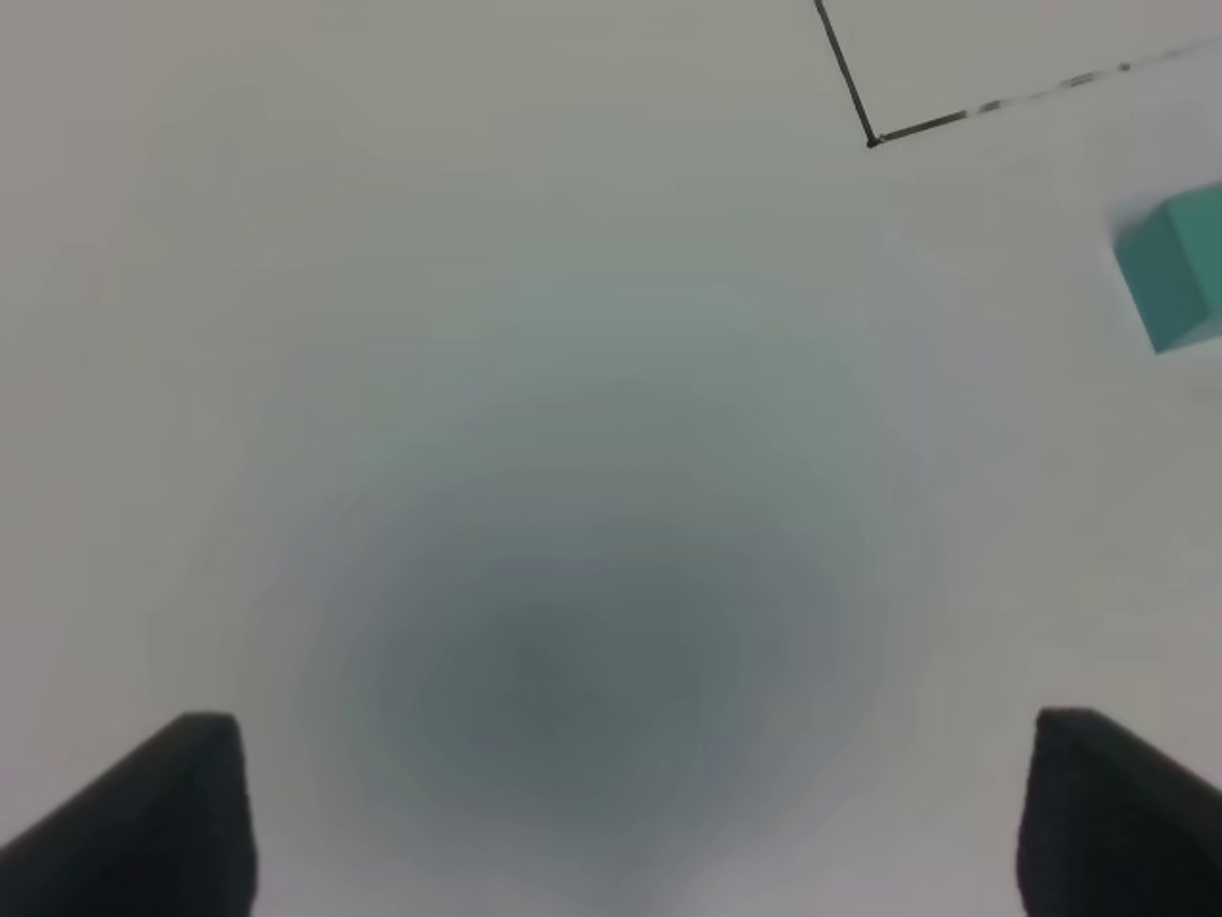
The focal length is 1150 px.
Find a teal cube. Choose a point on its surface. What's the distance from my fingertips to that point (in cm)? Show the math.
Where the fingertips would meet: pixel (652, 748), depth ≈ 12.4 cm
Teal cube: pixel (1169, 256), depth ≈ 37.3 cm
Forward = object depth − fingertip depth = 37.3 − 12.4 = 24.9 cm
Right of the fingertips ≈ 17.1 cm
Down from the fingertips ≈ -9.7 cm
Straight-line distance = √(forward² + right² + down²) = √(24.9² + 17.1² + (-9.7)²) = 31.7 cm
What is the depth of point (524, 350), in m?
0.40
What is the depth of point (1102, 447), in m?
0.39
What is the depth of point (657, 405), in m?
0.39
